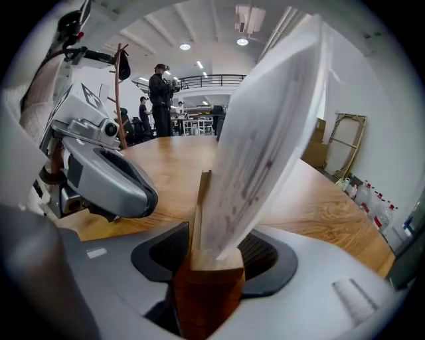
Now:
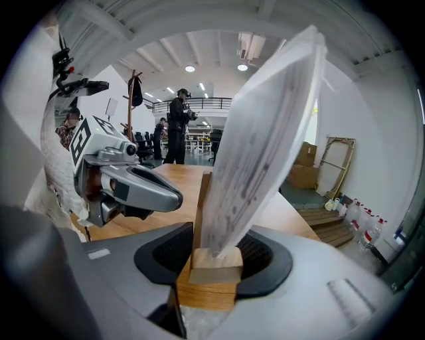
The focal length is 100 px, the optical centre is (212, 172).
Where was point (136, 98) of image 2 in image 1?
[123, 72]
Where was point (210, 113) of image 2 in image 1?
[210, 91]
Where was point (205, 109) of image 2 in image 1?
[204, 88]
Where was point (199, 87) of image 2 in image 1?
[197, 66]
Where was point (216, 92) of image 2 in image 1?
[215, 69]
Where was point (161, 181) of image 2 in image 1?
moved
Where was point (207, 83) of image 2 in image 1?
[205, 60]
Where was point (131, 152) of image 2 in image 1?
moved
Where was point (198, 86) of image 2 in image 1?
[196, 65]
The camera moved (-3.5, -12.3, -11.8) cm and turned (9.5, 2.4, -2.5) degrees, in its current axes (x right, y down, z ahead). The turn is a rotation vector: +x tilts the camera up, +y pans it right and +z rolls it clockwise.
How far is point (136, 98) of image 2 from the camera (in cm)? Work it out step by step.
In image 1: (123, 72)
Lens distortion: too large to triangulate
Estimated depth ≈ 72.3 cm
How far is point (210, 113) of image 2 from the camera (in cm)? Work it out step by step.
In image 1: (210, 91)
Lens distortion: too large to triangulate
Estimated depth ≈ 543.7 cm
